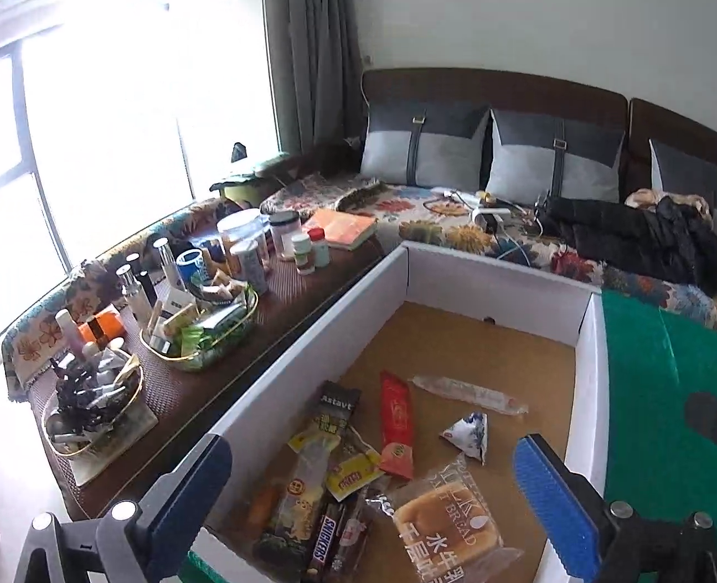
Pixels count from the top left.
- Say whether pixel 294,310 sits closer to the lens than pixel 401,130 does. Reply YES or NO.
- YES.
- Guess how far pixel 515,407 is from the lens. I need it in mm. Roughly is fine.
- 360 millimeters.
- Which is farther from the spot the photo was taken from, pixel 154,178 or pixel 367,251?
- Pixel 154,178.
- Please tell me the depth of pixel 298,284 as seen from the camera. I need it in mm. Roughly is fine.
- 814 millimeters.
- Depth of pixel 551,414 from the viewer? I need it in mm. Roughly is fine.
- 346 millimeters.
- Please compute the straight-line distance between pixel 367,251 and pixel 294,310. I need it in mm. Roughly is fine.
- 315 millimeters.
